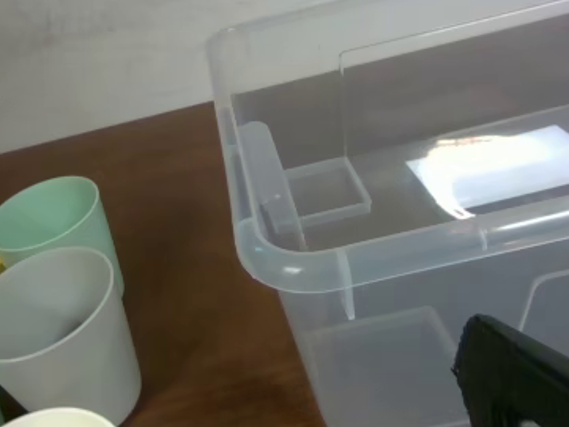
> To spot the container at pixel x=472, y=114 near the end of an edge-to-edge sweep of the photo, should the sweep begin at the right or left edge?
left
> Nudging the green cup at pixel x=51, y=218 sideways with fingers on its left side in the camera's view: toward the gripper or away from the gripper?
toward the gripper
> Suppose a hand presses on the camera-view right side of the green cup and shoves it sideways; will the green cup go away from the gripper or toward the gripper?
away from the gripper
